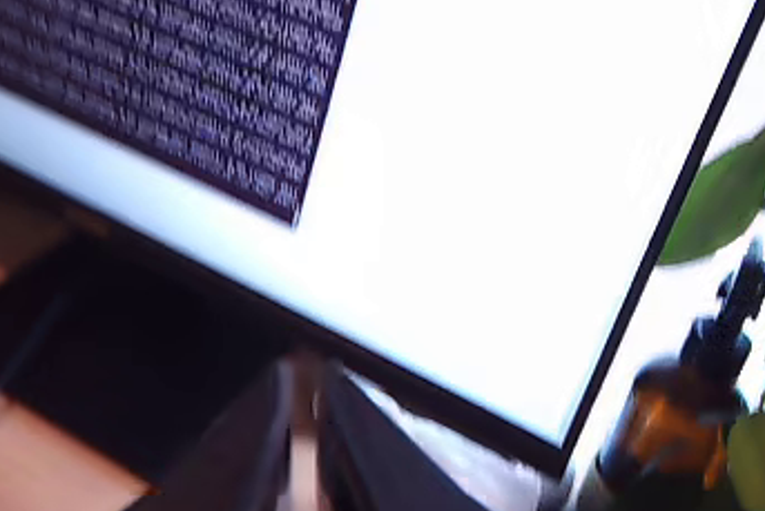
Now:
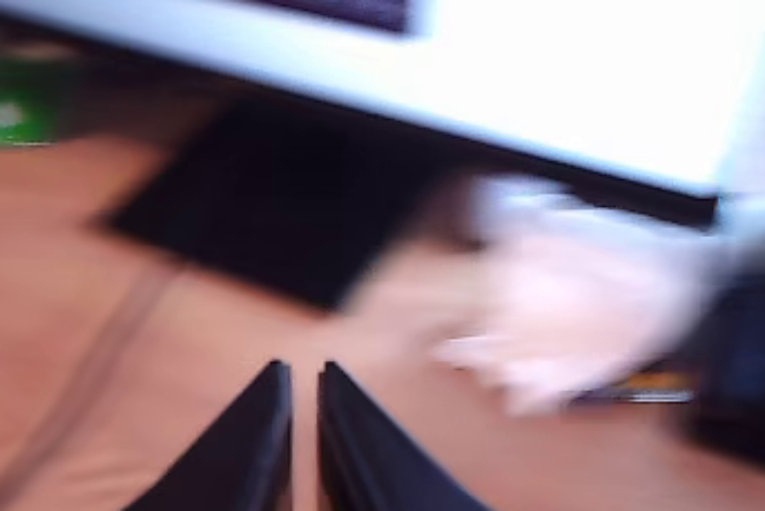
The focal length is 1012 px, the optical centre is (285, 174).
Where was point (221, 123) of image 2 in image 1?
[72, 251]
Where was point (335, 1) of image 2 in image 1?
[225, 170]
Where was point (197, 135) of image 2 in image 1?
[43, 258]
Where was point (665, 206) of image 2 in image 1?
[512, 443]
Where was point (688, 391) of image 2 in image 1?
out of view
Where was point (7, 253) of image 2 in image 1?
out of view
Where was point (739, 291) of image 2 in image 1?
out of view
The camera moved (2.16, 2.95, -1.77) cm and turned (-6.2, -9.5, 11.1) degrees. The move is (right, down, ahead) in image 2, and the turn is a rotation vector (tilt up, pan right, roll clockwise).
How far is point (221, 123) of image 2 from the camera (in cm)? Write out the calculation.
Match in image 1: (72, 251)
Lens distortion: small
With the camera's turn undone = (72, 251) rotated by (6.2, 9.5, -11.1) degrees = (250, 164)
Parallax in y = 164 − 123 = 41 px
Pixels from centre = 164 − 174 = -10 px
Depth = (focal length × move down − pixels from centre × move ahead) ÷ parallax = (1012 × 2.95 − (-10) × (-1.77)) ÷ 41 = (2985.4 − 17.7) ÷ 41 = 2967.7 ÷ 41 = 72.4 cm
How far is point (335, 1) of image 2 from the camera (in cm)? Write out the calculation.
Match in image 1: (225, 170)
Lens distortion: small
With the camera's turn undone = (225, 170) rotated by (6.2, 9.5, -11.1) degrees = (382, 56)
Parallax in y = 56 − 1 = 55 px
Pixels from centre = 56 − 174 = -118 px
Depth = (focal length × move down − pixels from centre × move ahead) ÷ parallax = (1012 × 2.95 − (-118) × (-1.77)) ÷ 55 = (2985.4 − 208.86) ÷ 55 = 2776.54 ÷ 55 = 50.5 cm
